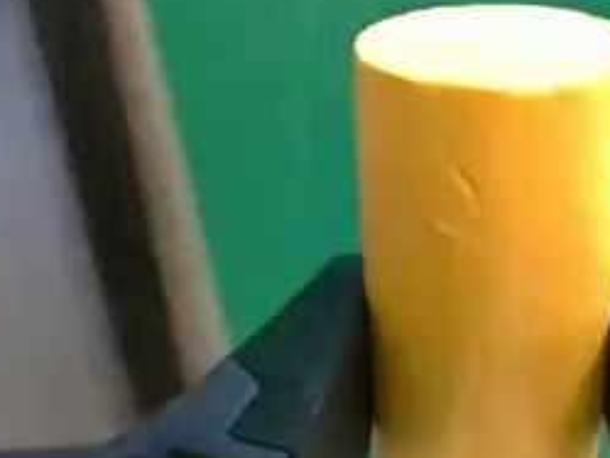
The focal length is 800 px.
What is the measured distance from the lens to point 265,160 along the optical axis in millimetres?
172

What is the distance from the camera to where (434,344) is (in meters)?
0.09

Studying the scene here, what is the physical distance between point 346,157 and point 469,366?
0.09 m

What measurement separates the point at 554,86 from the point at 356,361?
3.5 cm

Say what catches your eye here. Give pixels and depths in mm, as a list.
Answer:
- yellow cylinder block [493,260]: 79 mm

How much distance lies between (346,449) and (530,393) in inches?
0.79

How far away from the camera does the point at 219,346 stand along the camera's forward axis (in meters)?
0.18

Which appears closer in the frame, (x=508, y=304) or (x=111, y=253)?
(x=508, y=304)

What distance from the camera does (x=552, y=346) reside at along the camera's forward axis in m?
0.08

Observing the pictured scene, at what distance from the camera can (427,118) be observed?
0.08m

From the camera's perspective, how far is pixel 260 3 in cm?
16.3

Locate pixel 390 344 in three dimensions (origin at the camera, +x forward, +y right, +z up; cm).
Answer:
(8.9, 1.0, -1.2)

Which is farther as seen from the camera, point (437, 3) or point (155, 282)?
point (155, 282)

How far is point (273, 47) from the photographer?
0.541ft

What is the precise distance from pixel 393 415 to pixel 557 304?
0.02 metres

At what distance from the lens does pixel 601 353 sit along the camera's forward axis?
0.286 ft

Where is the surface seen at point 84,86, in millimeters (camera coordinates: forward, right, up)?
(177, -46, 31)

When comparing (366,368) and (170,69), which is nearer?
(366,368)
